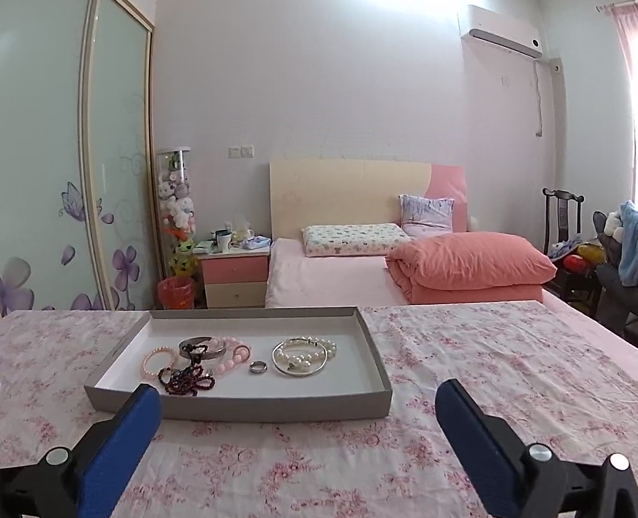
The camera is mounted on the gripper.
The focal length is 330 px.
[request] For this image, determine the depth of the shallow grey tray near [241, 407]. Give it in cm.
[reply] Close to 28 cm.
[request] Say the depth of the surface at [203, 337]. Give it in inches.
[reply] Depth: 17 in.
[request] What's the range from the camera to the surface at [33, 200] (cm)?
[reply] It's roughly 96 cm from the lens.
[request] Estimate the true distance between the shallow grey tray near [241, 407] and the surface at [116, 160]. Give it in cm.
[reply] I get 194 cm.
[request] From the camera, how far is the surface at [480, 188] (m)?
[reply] 2.48 m, roughly.
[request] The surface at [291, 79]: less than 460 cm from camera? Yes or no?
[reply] yes
